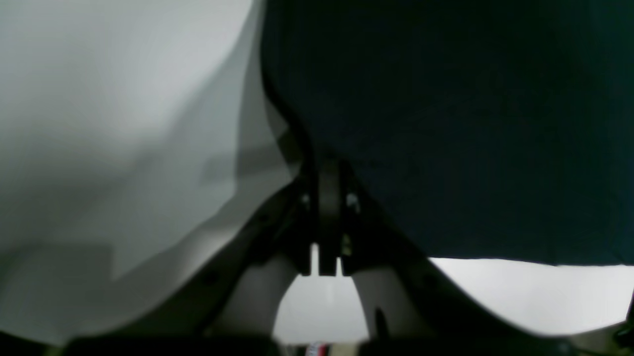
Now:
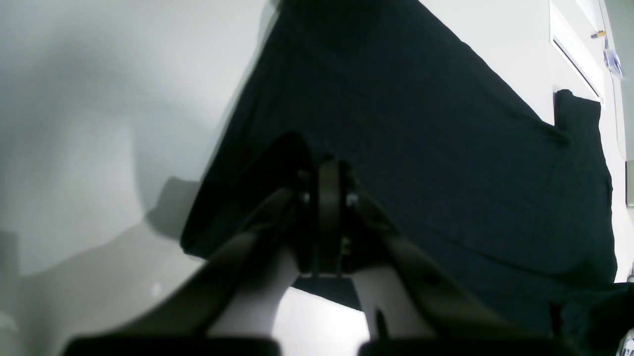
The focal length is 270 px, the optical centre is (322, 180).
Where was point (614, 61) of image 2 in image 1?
out of view
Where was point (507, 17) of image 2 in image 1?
out of view
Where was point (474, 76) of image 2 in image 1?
out of view
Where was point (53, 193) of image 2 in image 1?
out of view
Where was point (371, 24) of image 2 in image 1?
out of view
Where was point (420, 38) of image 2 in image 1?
out of view
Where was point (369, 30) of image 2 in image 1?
out of view
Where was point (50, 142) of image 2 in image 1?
out of view
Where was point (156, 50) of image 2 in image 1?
out of view
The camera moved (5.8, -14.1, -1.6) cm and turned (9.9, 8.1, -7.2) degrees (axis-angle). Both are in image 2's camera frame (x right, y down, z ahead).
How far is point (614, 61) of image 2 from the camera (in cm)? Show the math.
In image 1: out of view, so can't triangulate
Depth: about 52.4 cm
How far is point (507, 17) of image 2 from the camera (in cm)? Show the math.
In image 1: out of view, so can't triangulate
Depth: about 36.8 cm
